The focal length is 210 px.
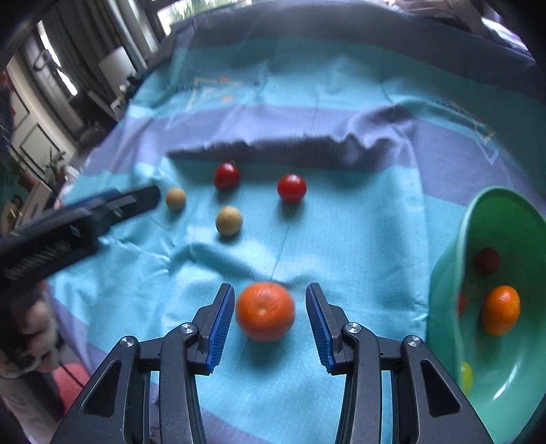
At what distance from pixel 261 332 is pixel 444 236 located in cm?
19.1

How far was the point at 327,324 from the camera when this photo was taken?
8.1 cm

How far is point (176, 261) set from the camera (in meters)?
0.196

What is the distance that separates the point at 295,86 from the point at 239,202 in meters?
0.271

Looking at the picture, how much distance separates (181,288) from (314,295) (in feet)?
0.404

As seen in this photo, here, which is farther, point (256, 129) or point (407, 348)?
point (256, 129)

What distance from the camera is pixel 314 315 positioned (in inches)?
3.83

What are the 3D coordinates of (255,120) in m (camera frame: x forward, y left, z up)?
(0.279, 0.024, 0.168)

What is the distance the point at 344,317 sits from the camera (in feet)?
0.286

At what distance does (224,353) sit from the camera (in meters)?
0.149

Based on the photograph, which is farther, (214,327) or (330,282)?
(330,282)

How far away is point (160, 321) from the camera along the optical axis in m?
0.148

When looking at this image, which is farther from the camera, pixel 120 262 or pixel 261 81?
pixel 261 81

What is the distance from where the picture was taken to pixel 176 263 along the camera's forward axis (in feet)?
0.640

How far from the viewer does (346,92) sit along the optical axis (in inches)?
11.53

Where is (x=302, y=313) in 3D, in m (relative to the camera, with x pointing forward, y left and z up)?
(0.156, -0.024, -0.061)

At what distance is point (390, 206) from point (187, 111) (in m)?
0.405

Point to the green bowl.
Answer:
[454, 273]
